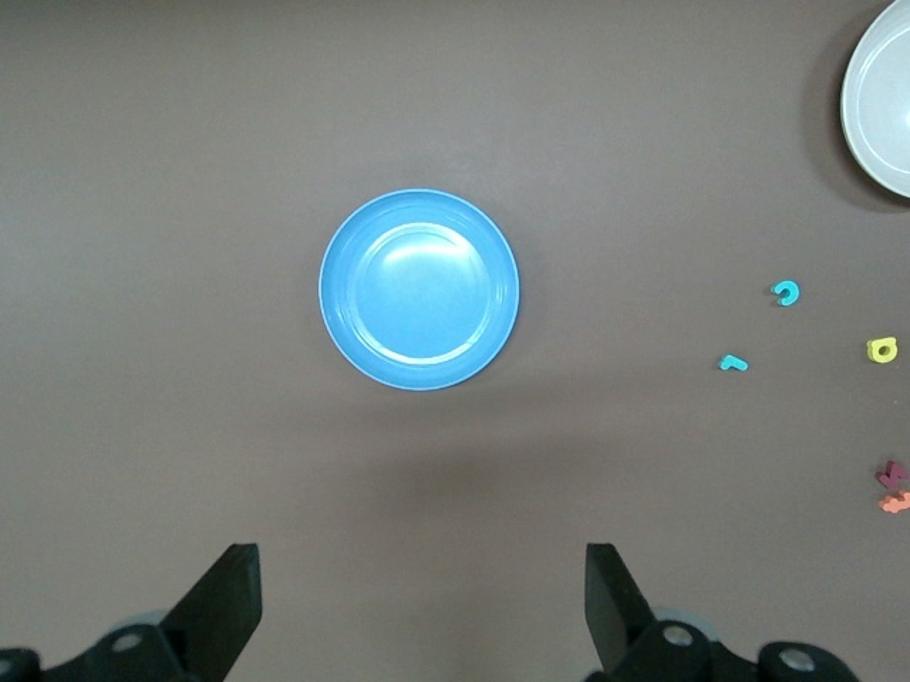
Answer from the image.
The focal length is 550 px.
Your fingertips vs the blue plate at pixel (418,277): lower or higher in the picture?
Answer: Lower
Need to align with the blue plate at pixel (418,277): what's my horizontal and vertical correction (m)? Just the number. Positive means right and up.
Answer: -0.032, 0.098
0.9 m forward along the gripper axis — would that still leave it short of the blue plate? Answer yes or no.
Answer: No
